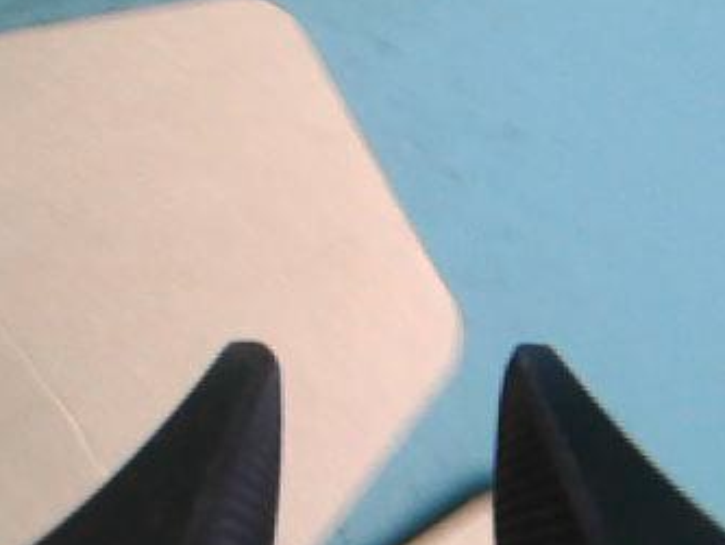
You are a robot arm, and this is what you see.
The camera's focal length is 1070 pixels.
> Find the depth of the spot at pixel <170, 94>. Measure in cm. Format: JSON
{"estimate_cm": 26.6}
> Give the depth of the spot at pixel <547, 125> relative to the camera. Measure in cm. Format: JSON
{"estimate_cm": 30.5}
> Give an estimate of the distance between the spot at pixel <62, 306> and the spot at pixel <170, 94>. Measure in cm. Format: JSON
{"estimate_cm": 5.7}
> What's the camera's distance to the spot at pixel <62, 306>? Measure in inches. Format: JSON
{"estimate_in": 10.4}
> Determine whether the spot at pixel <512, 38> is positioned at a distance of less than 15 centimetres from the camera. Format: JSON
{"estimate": false}
